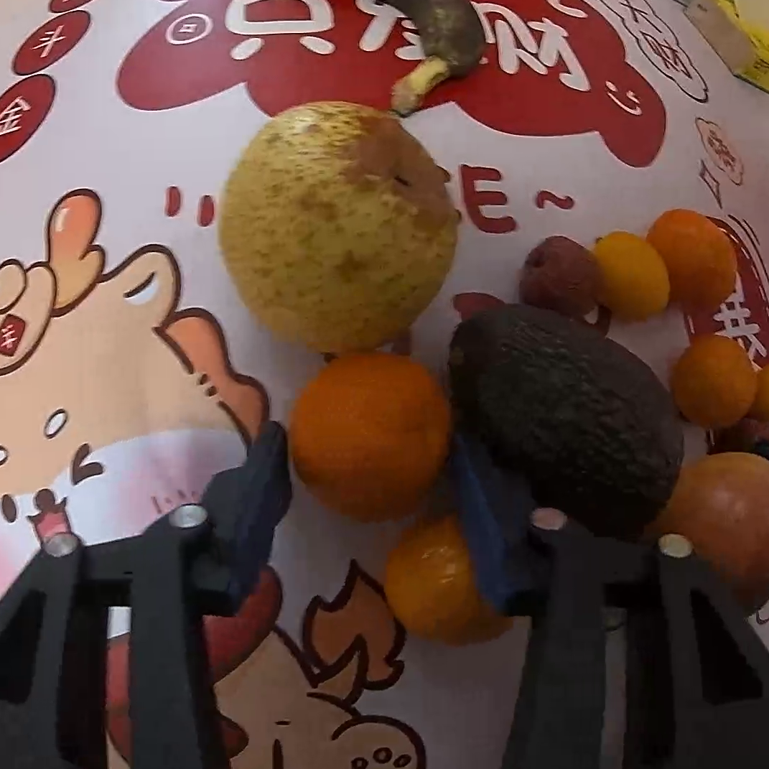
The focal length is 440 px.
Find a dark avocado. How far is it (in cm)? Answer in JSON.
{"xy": [561, 405], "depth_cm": 9.7}
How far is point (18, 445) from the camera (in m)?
0.119
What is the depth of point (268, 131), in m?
0.105
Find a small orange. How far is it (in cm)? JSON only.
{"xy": [370, 431], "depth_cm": 9.9}
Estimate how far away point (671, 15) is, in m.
0.279
